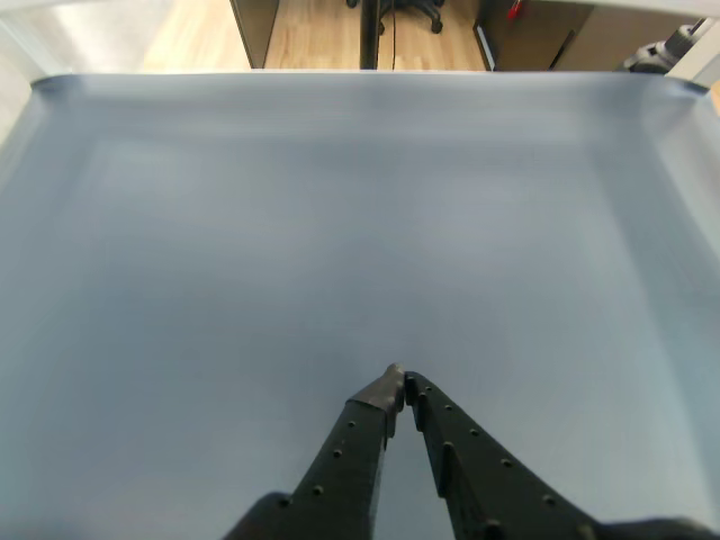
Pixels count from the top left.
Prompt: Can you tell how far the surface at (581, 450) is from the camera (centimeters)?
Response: 19 cm

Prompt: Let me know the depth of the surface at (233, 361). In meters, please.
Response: 0.21 m

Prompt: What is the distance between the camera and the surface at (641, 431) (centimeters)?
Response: 19 cm

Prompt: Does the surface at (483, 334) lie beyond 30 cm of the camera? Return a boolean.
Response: false

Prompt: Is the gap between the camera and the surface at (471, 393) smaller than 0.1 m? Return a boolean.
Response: false

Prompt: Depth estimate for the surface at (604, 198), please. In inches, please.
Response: 10 in

